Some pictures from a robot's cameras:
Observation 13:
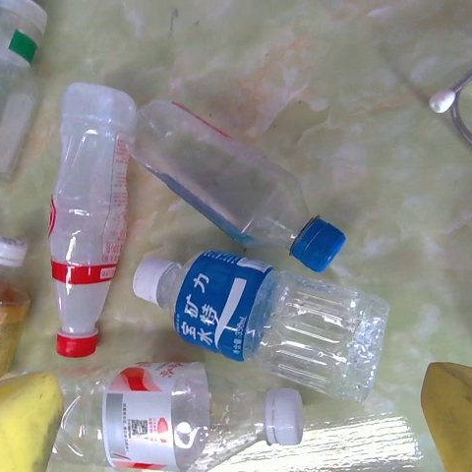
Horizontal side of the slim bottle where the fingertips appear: left
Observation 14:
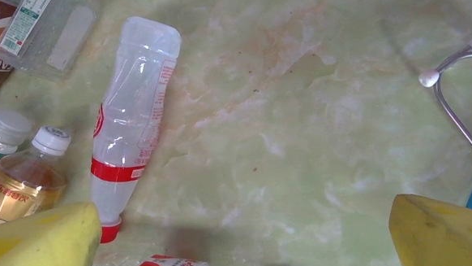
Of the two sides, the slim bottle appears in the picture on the left.
